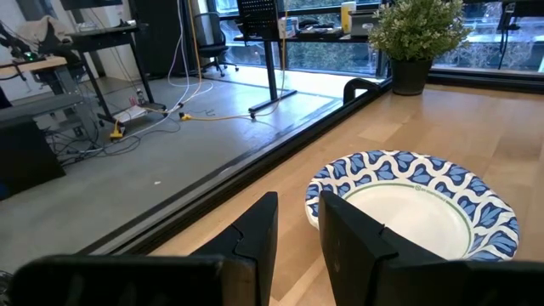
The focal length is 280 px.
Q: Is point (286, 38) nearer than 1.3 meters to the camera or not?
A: No
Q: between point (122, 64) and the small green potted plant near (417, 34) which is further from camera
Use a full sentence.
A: Between point (122, 64) and the small green potted plant near (417, 34), the one lying at greater depth is point (122, 64).
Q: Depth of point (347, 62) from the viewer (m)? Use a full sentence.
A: By my estimate, point (347, 62) is 3.31 meters from the camera.
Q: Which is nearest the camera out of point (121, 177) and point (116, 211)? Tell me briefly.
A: Depth-wise, of point (121, 177) and point (116, 211), the nearer is point (116, 211).
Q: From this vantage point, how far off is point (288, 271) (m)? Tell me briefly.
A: Point (288, 271) appears at a camera distance of 0.24 meters.
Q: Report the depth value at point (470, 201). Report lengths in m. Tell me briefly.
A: Point (470, 201) is at a depth of 0.27 meters.
